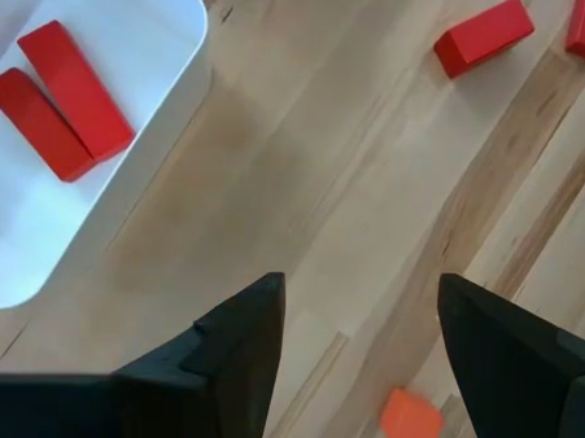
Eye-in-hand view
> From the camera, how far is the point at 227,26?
Around 11.9 inches.
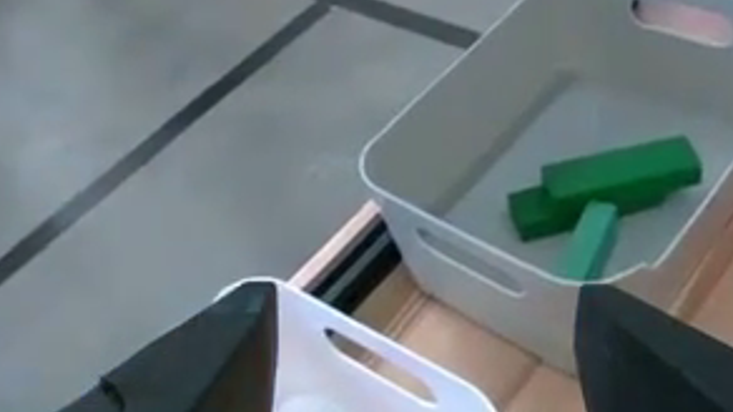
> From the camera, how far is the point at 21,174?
Around 84.1 inches.
